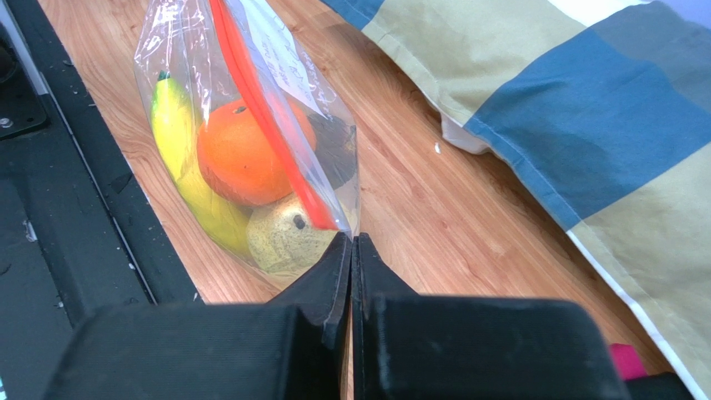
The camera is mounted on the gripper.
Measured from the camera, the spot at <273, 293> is 35.4 cm away.
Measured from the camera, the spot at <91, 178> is 38.9 cm away.
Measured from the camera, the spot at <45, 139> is 39.5 cm away.
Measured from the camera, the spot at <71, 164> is 38.6 cm away.
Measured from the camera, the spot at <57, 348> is 30.2 cm away.
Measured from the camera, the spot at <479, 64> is 39.6 cm away.
